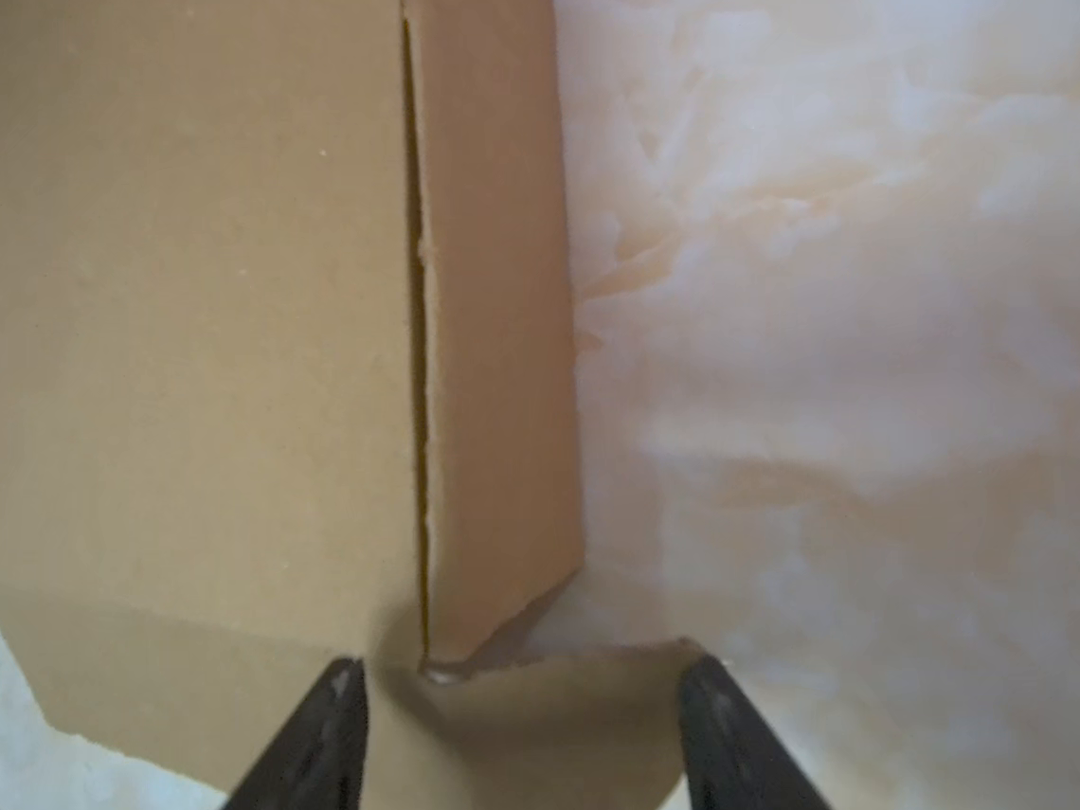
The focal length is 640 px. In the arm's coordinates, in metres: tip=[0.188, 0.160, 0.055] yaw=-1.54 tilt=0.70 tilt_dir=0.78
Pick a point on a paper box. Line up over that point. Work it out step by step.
Paper box: pixel (203, 252)
Spot straight below the gripper: (622, 588)
Offset right in the image: about -0.067 m
Offset up in the image: about 0.065 m
Image right, in the arm's axes = (cos(yaw), sin(yaw)) = (cos(-1.54), sin(-1.54)) = (0.031, -1.000)
Image up, in the arm's axes = (-sin(yaw), cos(yaw)) = (1.000, 0.031)
Move = offset right * image right + offset up * image up = -0.067 * (0.031, -1.000) + 0.065 * (1.000, 0.031) = (0.063, 0.069) m
Target = tip + move = (0.188, 0.160) + (0.063, 0.069) = (0.251, 0.229) m
Distance to move = sqrt(0.063^2 + 0.069^2) = 0.093 m
Lined up before moving (within 0.02 m)? 0.093 >= 0.02, so no
